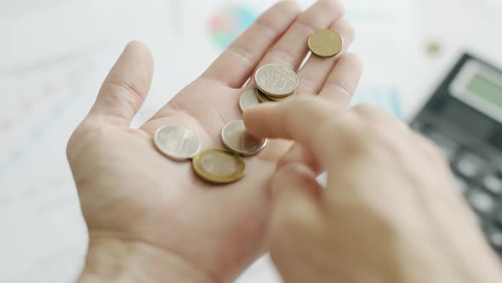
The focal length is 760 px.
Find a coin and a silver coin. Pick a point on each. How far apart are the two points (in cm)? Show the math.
Coin: pixel (219, 165), depth ≈ 37.5 cm
Silver coin: pixel (177, 142), depth ≈ 37.9 cm
Difference in the image plane ≈ 2.4 cm
Depth difference = 37.9 − 37.5 = 0.4 cm
Distance = √(difference in the image plane² + depth difference²) = √(2.4² + 0.4²) = 2.4 cm
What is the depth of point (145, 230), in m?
0.35
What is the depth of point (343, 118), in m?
0.31
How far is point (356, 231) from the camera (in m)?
0.28
